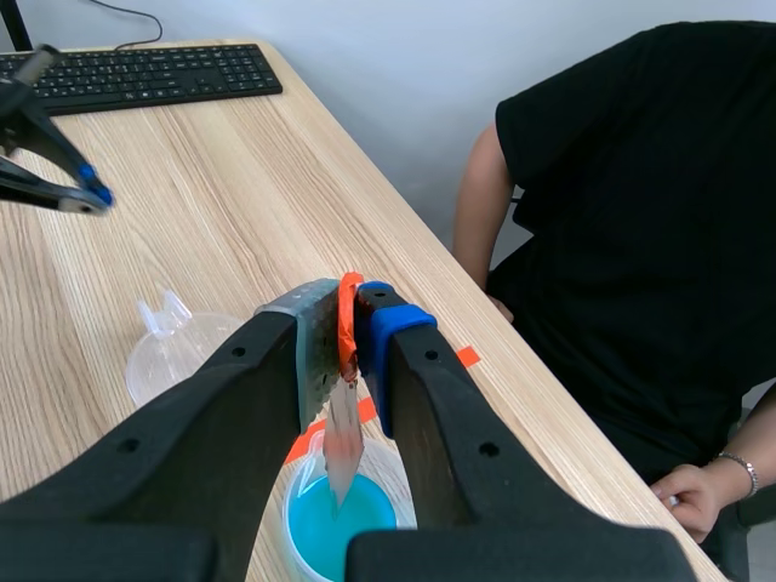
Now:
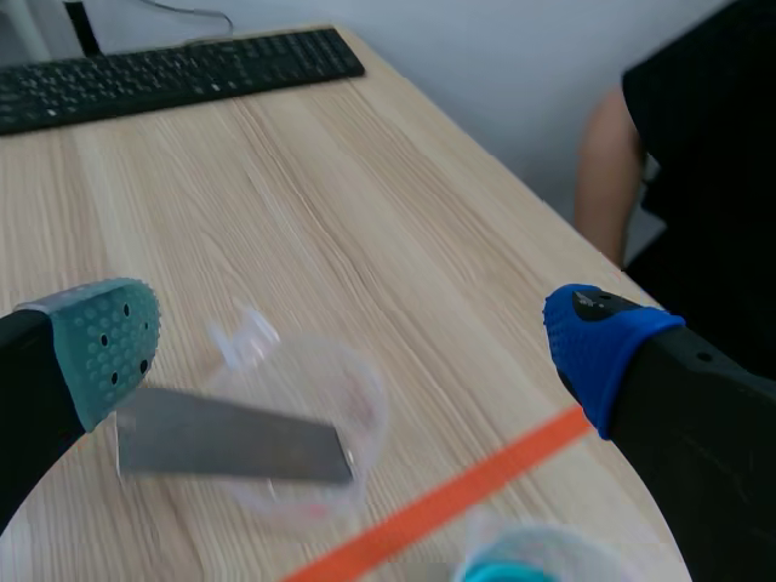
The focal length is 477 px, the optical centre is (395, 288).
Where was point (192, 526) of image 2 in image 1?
hidden
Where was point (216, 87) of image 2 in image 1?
[145, 94]
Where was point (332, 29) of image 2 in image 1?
[255, 46]
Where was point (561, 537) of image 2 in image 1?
[390, 461]
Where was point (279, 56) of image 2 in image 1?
[205, 68]
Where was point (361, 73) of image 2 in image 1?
[279, 90]
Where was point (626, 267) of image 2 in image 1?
[491, 270]
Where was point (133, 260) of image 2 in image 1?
[70, 248]
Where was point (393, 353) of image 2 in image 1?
hidden
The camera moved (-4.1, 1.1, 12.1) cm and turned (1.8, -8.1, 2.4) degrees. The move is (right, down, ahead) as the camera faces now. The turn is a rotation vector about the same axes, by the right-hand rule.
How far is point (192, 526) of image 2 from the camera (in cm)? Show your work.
In image 1: hidden, so can't triangulate
Depth ≈ 27.2 cm
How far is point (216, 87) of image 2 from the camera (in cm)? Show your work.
In image 1: (145, 94)
Lens distortion: small
Corrected for the turn = (145, 94) rotated by (-1.8, 8.1, -2.4) degrees = (221, 131)
Shift in y = 131 - 87 = 44 px
Pixels from centre = 131 - 288 = -157 px
Depth = (focal length × move down - pixels from centre × move ahead) / shift = (477 × 1.1 - (-157) × 12.1) / 44 = (524.7 - (-1899.7)) / 44 = 2424.4 / 44 = 55.1 cm
